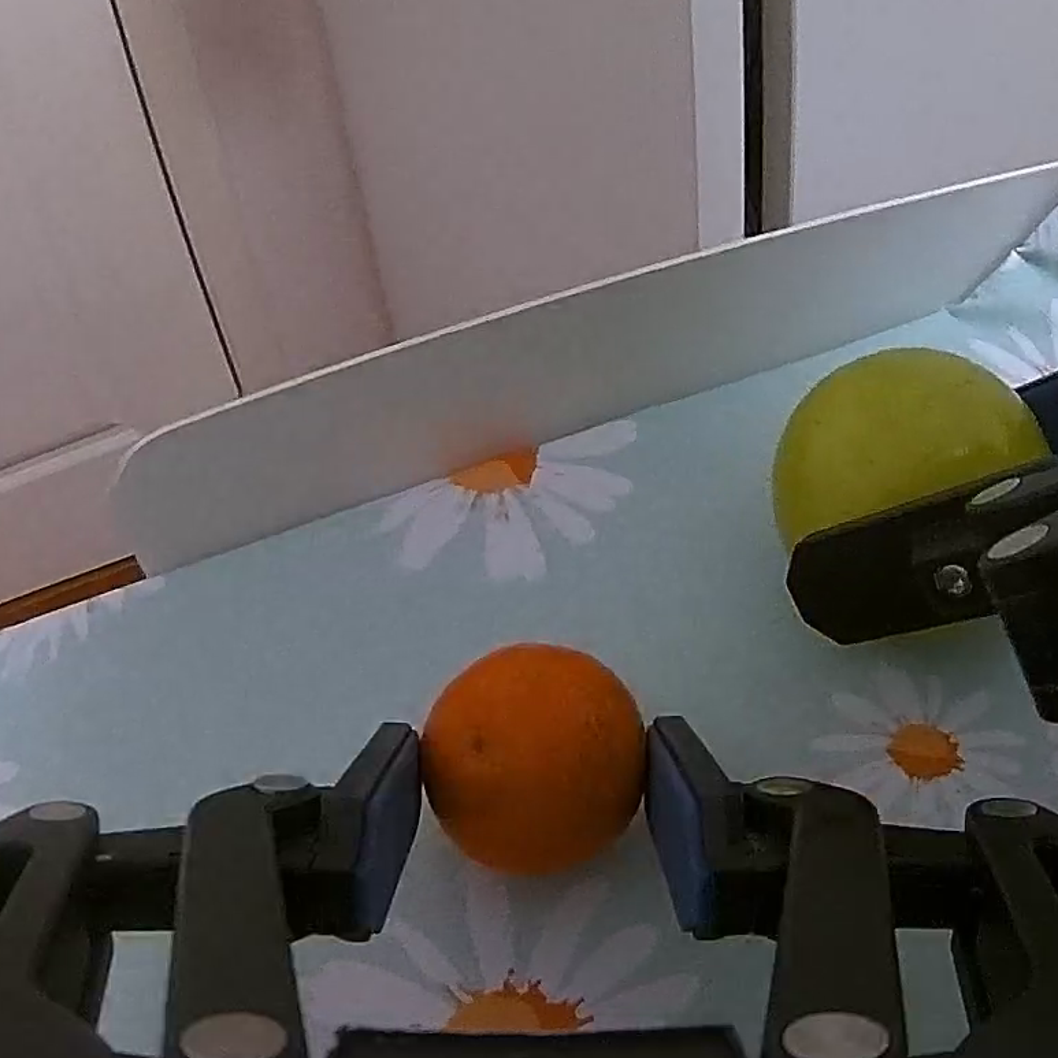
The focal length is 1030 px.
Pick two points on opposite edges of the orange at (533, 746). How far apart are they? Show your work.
True size: about 3.5 cm
Endpoints: (533, 643), (533, 878)
Apparent size = 878 - 643 = 235 px
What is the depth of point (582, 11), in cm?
33.3
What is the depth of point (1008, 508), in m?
0.11
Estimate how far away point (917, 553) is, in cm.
13.9
